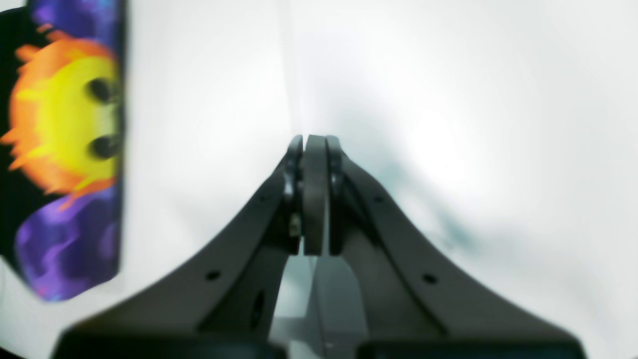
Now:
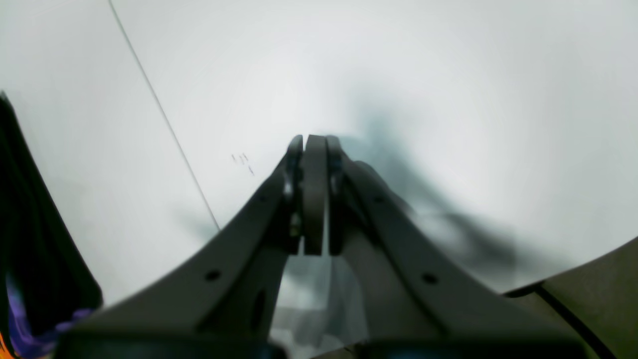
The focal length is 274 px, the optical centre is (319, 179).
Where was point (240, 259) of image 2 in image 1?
on the gripper
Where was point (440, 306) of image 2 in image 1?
on the gripper
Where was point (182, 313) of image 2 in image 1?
on the gripper
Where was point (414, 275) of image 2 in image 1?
on the gripper
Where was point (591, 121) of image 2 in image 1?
out of view
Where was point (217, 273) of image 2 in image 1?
on the gripper
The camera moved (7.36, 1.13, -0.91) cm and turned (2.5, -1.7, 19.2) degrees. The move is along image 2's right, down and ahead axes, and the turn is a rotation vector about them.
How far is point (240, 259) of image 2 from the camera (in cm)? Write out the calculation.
In image 1: it moves with the camera, so can't triangulate
Depth by eye: about 6.2 cm
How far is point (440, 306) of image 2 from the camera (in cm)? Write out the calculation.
In image 1: it moves with the camera, so can't triangulate
Depth by eye: about 5.0 cm
